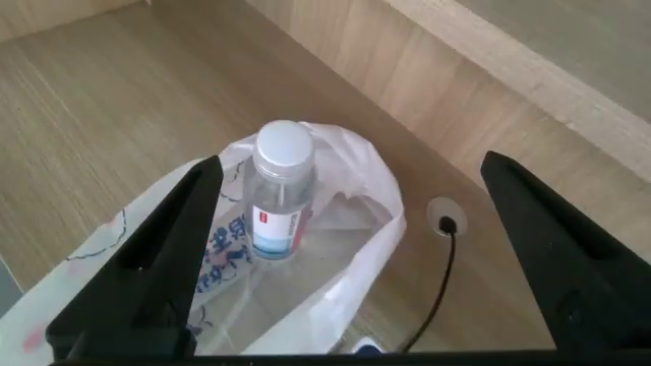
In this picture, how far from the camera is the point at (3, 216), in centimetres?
31.5 centimetres
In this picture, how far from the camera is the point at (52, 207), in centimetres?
32.7 centimetres
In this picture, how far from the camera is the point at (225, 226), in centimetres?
32.3 centimetres
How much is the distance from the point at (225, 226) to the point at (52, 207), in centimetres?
17.6 centimetres
